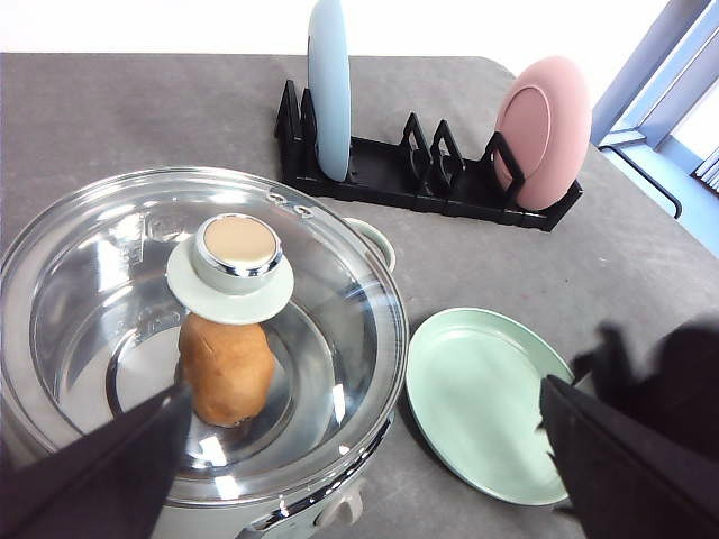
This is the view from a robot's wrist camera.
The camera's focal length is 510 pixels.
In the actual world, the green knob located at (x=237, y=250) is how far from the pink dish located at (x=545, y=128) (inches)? 19.6 inches or so.
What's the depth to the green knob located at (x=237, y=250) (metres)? Maybe 0.277 metres.
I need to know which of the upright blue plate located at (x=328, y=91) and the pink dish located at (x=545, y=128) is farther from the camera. The more distant is the pink dish.
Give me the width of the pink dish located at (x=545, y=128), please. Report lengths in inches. Somewhere near 4.7 inches.
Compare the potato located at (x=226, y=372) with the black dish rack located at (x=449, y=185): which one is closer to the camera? The nearer one is the potato.
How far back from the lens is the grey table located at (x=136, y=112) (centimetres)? It's roughly 62.7 centimetres from the lens.
